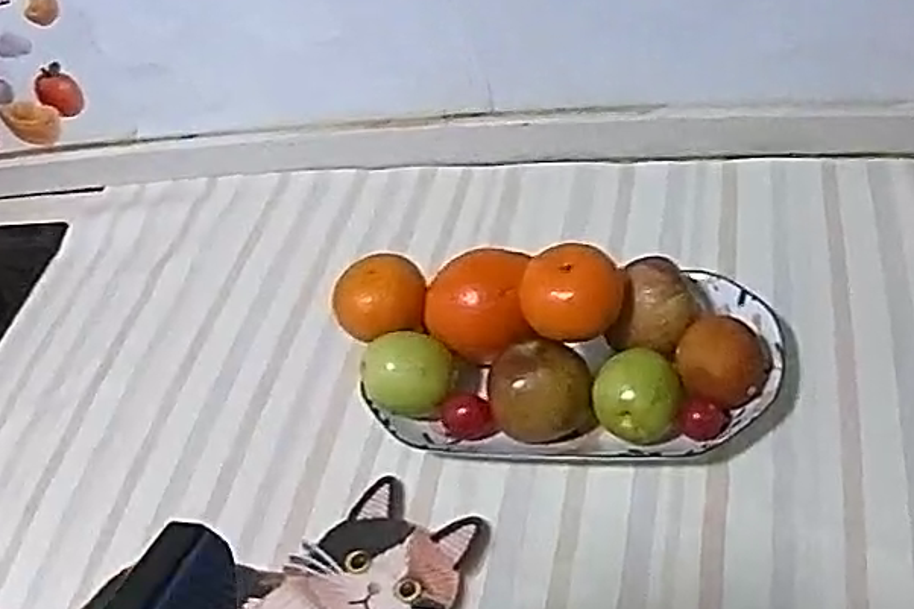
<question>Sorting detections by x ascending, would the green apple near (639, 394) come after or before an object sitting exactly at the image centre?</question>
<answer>after</answer>
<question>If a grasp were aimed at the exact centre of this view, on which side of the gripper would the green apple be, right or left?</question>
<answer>right</answer>
